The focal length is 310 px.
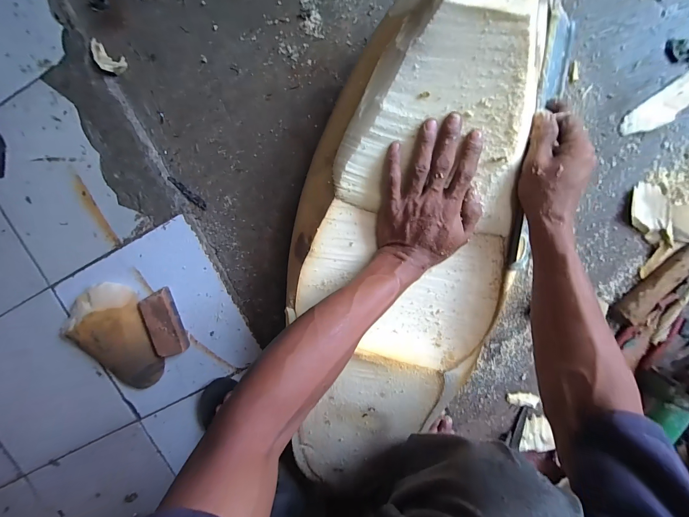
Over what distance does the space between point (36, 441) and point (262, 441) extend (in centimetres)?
79.5

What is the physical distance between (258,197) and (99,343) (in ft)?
1.230

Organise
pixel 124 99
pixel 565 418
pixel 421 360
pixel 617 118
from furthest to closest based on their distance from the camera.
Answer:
1. pixel 124 99
2. pixel 617 118
3. pixel 421 360
4. pixel 565 418

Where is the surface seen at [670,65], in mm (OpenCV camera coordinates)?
(477, -282, 454)

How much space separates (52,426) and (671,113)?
4.287 feet

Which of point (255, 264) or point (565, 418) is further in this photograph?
point (255, 264)

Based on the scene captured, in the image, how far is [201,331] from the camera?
1.832 feet

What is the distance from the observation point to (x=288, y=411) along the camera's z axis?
0.851 feet

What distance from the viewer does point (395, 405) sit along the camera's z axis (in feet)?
1.482

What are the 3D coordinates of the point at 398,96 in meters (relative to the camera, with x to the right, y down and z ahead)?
(0.059, -0.176, 0.338)

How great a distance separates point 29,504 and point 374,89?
997 millimetres

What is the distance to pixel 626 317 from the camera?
19.28 inches

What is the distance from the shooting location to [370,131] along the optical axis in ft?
1.177

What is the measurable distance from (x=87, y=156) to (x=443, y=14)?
1.912ft

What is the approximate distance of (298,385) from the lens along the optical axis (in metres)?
0.269

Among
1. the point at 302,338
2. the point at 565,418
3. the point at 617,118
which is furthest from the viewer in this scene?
the point at 617,118

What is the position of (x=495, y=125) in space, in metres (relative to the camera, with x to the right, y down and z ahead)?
(0.164, -0.144, 0.337)

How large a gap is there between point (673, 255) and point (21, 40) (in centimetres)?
110.1

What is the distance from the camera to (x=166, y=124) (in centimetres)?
53.0

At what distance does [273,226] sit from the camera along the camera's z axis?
1.767 feet

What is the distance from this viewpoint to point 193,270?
1.776 ft

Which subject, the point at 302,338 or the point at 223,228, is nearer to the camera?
the point at 302,338
